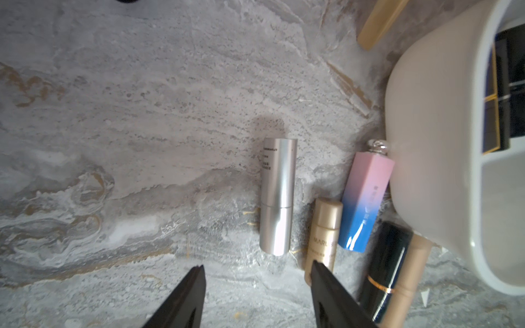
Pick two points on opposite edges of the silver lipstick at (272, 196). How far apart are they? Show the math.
Actual size ≈ 2.1 cm
Edge pixels: (260, 195), (293, 198)
Size in the image = √((293 − 260)² + (198 − 195)²) = 33 px
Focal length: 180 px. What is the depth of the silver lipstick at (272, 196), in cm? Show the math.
Distance from the camera = focal length × actual size ÷ size in the image = 180 × 2.1 ÷ 33 = 11.5 cm
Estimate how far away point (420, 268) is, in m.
0.149
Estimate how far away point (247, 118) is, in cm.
12.9
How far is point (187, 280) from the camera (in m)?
0.080
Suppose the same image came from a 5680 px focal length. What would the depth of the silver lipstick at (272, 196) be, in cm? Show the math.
Distance from the camera = focal length × actual size ÷ size in the image = 5680 × 2.1 ÷ 33 = 361.5 cm
